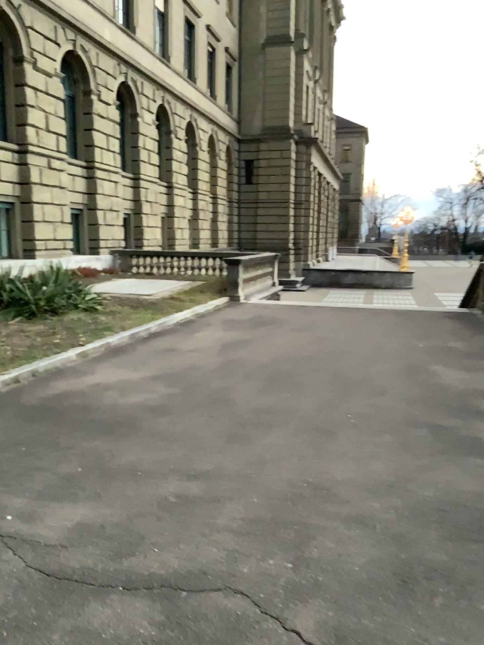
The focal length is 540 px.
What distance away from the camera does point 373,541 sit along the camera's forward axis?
283 centimetres

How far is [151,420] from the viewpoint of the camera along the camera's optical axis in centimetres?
446

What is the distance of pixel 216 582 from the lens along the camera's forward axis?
2.45 meters

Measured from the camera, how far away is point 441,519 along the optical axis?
3086 mm

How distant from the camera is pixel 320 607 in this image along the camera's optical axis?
2311mm

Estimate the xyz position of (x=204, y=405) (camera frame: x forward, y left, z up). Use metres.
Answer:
(4.92, 0.34, -0.83)

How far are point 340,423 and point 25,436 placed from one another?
255 centimetres

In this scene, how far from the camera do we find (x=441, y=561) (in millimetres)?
2680

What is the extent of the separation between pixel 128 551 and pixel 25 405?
2.56 m

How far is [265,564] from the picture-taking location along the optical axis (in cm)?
259

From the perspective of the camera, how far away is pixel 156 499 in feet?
10.4

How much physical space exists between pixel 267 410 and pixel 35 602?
113 inches

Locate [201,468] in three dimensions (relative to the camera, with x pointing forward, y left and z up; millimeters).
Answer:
(3611, 264, -1031)

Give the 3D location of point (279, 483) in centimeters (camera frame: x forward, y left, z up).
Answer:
(345, -25, -108)

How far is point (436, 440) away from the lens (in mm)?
4277

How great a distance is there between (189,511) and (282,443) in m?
1.26
